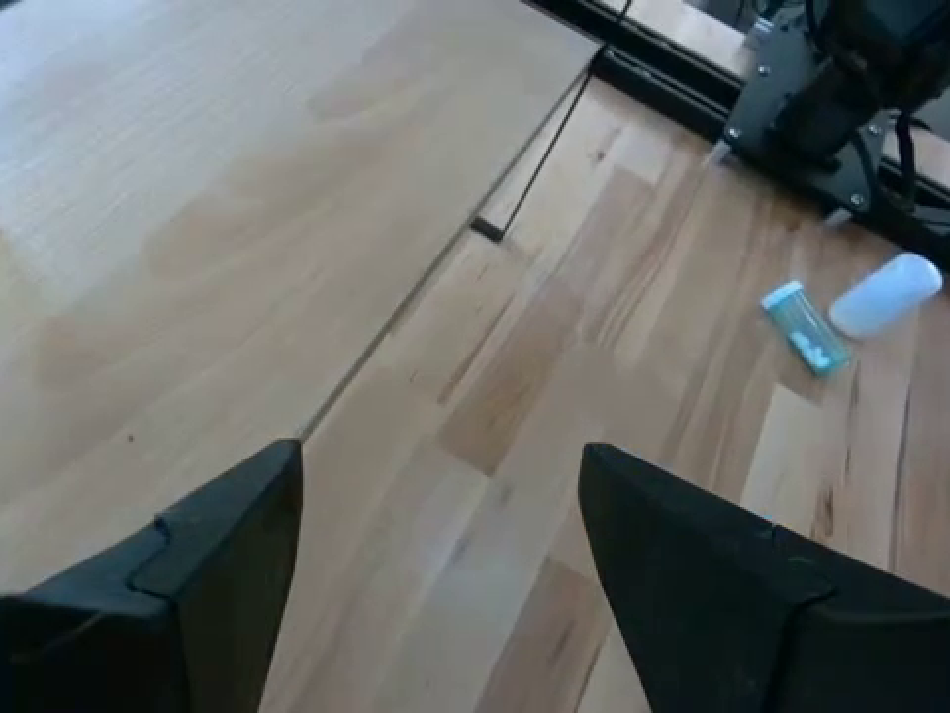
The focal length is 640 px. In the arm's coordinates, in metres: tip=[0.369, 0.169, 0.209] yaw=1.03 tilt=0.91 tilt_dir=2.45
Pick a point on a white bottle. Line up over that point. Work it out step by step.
White bottle: pixel (903, 284)
Where the gripper would land: (333, 650)
Offset right in the picture ≈ 0.357 m
Offset up in the picture ≈ 0.218 m
Picture right, in the arm's axes = (cos(yaw), sin(yaw)) = (cos(1.03), sin(1.03)) = (0.515, 0.857)
Picture up, in the arm's axes = (-sin(yaw), cos(yaw)) = (-0.857, 0.515)
Move = offset right * picture right + offset up * picture up = 0.357 * (0.515, 0.857) + 0.218 * (-0.857, 0.515) = (-0.003, 0.418) m
Goal = tip + move = (0.369, 0.169) + (-0.003, 0.418) = (0.366, 0.587) m
Length of the move = sqrt((-0.003)^2 + 0.418^2) = 0.418 m
Lined up before moving (within 0.02 m)? 0.418 >= 0.02, so no
